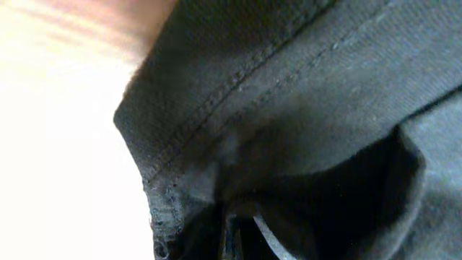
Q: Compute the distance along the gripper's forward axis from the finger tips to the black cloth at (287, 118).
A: about 0.6 cm
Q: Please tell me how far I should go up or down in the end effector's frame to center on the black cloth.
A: up 3.9 cm
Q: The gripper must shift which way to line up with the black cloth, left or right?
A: right
